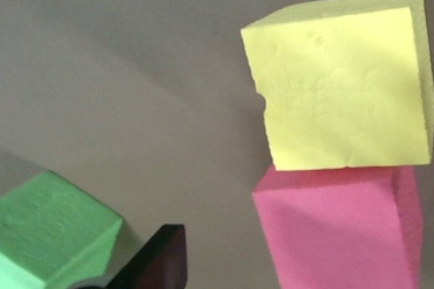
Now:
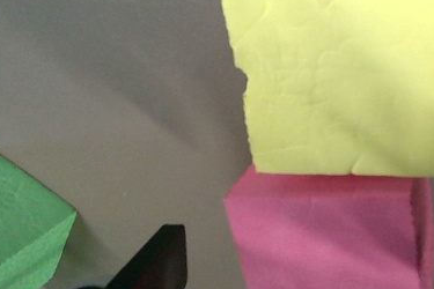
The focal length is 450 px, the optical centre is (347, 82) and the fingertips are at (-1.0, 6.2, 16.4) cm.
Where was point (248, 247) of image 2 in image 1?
[272, 229]
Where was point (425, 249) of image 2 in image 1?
[408, 222]
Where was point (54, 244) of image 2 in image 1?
[107, 244]
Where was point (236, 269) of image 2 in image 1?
[264, 247]
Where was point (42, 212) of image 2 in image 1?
[94, 219]
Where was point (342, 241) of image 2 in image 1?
[343, 219]
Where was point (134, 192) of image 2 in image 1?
[172, 196]
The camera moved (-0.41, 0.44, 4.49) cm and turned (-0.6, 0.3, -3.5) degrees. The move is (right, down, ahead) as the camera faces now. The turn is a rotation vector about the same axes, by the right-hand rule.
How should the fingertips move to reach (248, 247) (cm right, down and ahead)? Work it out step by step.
Same point in image 1: (272, 229)
Lens distortion: small
Corrected for the turn = (272, 229) rotated by (0.6, -0.3, 3.5) degrees = (261, 219)
Shift in y = 219 − 247 = -28 px
Pixels from centre = 219 − 82 = 137 px
Depth = (focal length × move down − pixels from centre × move ahead) / shift = (450 × 0.44 − 137 × 4.49) / (-28) = (198 − 615.13) / (-28) = -417.13 / (-28) = 14.9 cm
Right of the camera = (x − centre x) × depth / focal length = (248 − 347) × 14.9 / 450 = -3.3 cm
Down from the camera = (y − centre y) × depth / focal length = (247 − 82) × 14.9 / 450 = 5.5 cm
Offset = (right, down, depth) − fingertips = (-3.3, 5.5, 14.9) − (-1.0, 6.2, 16.4) = (-2.3, -0.7, -1.5) cm
Would the fingertips close on that exact spot? maybe
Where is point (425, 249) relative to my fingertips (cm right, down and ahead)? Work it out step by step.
Same point in image 1: (408, 222)
Lens distortion: small
Corrected for the turn = (408, 222) rotated by (0.6, -0.3, 3.5) degrees = (397, 220)
Shift in y = 220 − 249 = -29 px
Pixels from centre = 220 − 82 = 138 px
Depth = (focal length × move down − pixels from centre × move ahead) / shift = (450 × 0.44 − 138 × 4.49) / (-29) = (198 − 619.62) / (-29) = -421.62 / (-29) = 14.5 cm
Right of the camera = (x − centre x) × depth / focal length = (425 − 347) × 14.5 / 450 = 2.5 cm
Down from the camera = (y − centre y) × depth / focal length = (249 − 82) × 14.5 / 450 = 5.4 cm
Offset = (right, down, depth) − fingertips = (2.5, 5.4, 14.5) − (-1.0, 6.2, 16.4) = (3.5, -0.8, -1.9) cm
Would the fingertips close on that exact spot? maybe
